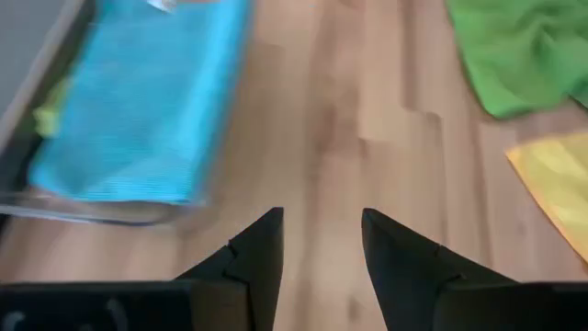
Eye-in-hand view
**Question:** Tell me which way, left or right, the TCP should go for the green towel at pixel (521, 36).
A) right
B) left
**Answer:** A

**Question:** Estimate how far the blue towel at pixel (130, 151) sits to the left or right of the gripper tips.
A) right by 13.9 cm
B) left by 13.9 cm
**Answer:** B

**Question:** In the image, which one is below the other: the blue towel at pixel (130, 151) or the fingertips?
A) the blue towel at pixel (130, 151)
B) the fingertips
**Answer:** B

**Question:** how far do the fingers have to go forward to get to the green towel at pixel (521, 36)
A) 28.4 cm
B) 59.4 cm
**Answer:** A

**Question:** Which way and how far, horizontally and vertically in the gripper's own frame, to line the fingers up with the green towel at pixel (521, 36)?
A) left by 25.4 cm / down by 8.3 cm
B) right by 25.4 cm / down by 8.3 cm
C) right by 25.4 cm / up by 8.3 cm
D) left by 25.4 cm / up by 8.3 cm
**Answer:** C

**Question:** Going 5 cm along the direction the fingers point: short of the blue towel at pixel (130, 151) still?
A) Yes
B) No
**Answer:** A

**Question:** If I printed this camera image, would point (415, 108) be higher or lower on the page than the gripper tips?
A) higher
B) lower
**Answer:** A

